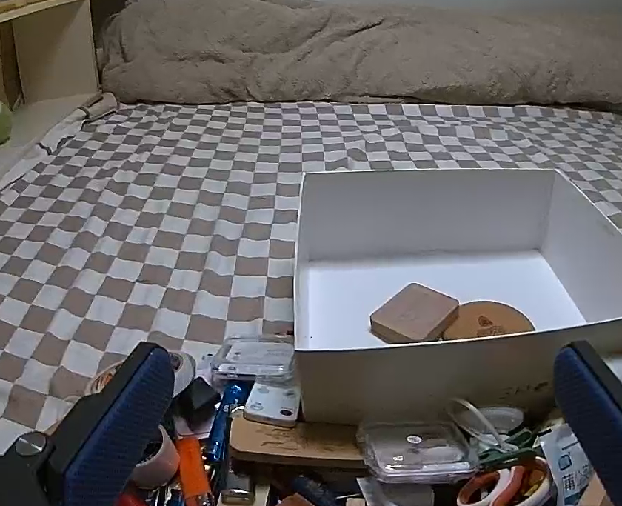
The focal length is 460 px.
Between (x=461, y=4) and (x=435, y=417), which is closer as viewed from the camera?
(x=435, y=417)

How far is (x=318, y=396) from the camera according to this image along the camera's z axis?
0.298m

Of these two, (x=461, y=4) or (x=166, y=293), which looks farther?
(x=461, y=4)

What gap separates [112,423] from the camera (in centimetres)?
8.5

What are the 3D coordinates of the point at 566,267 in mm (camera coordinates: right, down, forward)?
(292, 22, 467)

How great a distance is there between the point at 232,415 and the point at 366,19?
103.7cm

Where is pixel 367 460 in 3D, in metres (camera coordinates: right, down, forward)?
(0.033, 0.132, 0.267)

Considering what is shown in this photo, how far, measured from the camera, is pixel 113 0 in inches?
41.03

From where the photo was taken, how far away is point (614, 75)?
914mm

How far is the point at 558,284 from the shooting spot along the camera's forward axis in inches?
18.85

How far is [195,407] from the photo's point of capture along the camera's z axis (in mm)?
326

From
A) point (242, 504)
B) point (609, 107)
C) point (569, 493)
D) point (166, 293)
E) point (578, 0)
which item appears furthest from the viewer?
point (578, 0)

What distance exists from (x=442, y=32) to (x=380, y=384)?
1.018m

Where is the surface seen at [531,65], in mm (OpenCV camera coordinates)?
(529, -451, 942)

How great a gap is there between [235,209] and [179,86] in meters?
0.501

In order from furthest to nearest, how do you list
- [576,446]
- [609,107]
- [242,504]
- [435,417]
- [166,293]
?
[609,107]
[166,293]
[435,417]
[242,504]
[576,446]

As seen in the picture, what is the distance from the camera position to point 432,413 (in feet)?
1.005

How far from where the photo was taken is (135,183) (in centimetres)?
68.4

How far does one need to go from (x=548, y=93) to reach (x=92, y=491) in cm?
117.7

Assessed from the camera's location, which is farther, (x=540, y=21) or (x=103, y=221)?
(x=540, y=21)

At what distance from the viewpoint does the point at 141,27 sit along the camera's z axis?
95.7 cm

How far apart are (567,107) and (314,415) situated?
1091 mm

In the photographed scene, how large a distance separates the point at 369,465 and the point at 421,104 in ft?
2.955
